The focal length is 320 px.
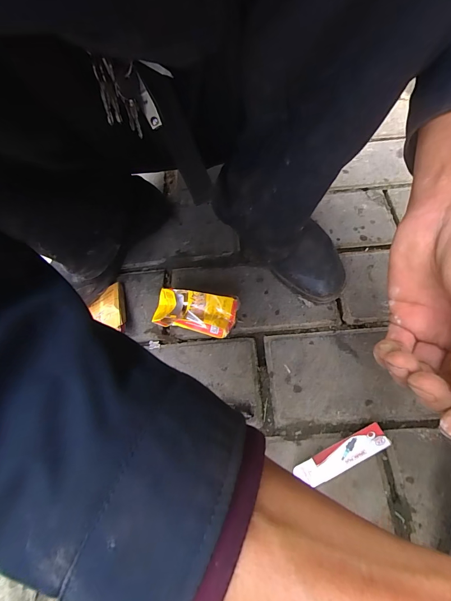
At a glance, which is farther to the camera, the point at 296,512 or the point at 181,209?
the point at 181,209

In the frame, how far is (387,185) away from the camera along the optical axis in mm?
553

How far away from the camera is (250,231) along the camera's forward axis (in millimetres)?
374

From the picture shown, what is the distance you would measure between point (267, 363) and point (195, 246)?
0.224 meters

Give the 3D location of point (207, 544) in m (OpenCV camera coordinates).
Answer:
(-0.005, 0.066, 0.087)

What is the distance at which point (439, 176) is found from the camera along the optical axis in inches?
8.11

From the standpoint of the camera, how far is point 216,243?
0.518m

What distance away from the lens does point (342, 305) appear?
448 mm

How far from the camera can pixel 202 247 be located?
0.517 meters

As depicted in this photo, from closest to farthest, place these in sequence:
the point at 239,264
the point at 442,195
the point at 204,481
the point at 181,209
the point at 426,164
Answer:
the point at 204,481 → the point at 442,195 → the point at 426,164 → the point at 239,264 → the point at 181,209

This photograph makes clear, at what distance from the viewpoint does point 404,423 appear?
37.4 centimetres

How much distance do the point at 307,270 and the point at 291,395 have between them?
0.540ft

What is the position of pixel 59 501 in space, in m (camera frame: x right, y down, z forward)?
(-0.046, 0.055, 0.087)

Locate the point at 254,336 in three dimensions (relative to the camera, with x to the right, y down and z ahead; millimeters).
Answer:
(41, 50, 440)

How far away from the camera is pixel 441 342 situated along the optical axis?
0.691 ft

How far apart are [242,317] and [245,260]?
3.98 inches

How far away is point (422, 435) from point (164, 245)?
0.437 metres

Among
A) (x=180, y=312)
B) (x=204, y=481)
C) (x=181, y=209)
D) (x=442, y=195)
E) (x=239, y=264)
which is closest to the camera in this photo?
(x=204, y=481)

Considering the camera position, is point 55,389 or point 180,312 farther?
point 180,312

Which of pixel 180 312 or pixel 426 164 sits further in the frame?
pixel 180 312

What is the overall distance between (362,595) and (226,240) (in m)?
0.467

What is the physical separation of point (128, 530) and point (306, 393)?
13.22 inches

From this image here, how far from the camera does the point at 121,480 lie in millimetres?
91
